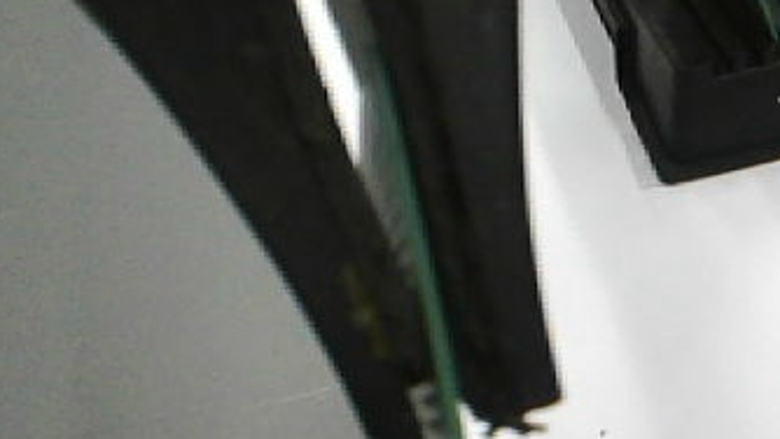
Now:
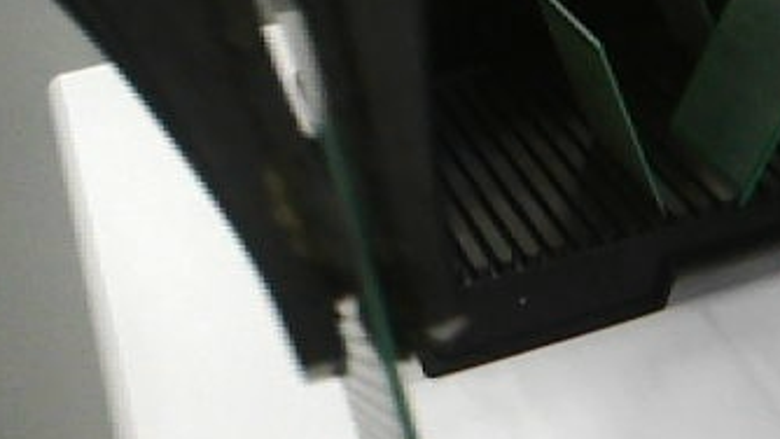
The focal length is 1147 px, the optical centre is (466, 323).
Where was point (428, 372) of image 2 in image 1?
[665, 179]
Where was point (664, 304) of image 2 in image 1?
out of view
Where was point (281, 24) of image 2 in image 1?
moved
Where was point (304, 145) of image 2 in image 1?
moved
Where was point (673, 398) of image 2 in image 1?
out of view
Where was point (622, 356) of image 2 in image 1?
out of view
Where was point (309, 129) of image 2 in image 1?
moved
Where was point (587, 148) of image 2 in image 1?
out of view
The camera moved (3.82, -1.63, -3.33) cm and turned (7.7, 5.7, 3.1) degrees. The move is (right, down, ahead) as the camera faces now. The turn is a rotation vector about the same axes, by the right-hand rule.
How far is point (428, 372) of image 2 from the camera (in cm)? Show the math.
Match in image 1: (665, 179)
Lens distortion: small
With the camera's turn undone = (665, 179) rotated by (-7.7, -5.7, -3.1) degrees = (544, 327)
Parallax in x = 544 - 428 = 116 px
Pixels from centre = 544 - 466 = 78 px
Depth = (focal length · move right - pixels from centre · move ahead) / parallax = (1147 · 3.82 - 78 · (-3.33)) / 116 = (4381.54 - (-259.74)) / 116 = 4641.28 / 116 = 40.0 cm
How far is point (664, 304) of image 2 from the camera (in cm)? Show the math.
Match in image 1: out of view, so can't triangulate
Depth ≈ 42.2 cm
